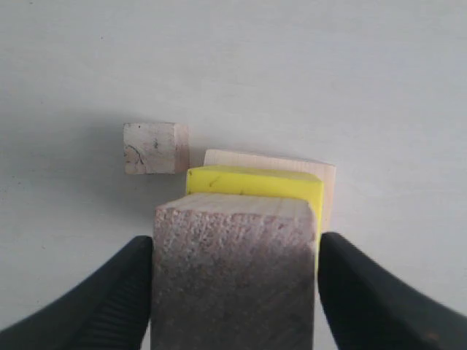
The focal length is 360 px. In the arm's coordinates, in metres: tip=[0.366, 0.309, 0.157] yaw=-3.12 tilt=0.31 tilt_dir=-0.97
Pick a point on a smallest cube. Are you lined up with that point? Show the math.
Smallest cube: at (156, 149)
Spot straight below the gripper: (236, 261)
Error right in the image ≈ -0.083 m
Error up in the image ≈ 0.026 m
Image right, in the arm's axes = (cos(yaw), sin(yaw)) = (cos(-3.12), sin(-3.12)) = (-1.000, -0.022)
Image up, in the arm's axes = (-sin(yaw), cos(yaw)) = (0.022, -1.000)
Move = error right * image right + error up * image up = -0.083 * (-1.000, -0.022) + 0.026 * (0.022, -1.000) = (0.084, -0.024) m
New position = tip + move = (0.366, 0.309) + (0.084, -0.024) = (0.450, 0.285) m
Distance to move = sqrt(0.084^2 + (-0.024)^2) = 0.087 m
Lined up (within 0.02 m)? 0.087 >= 0.02, so no
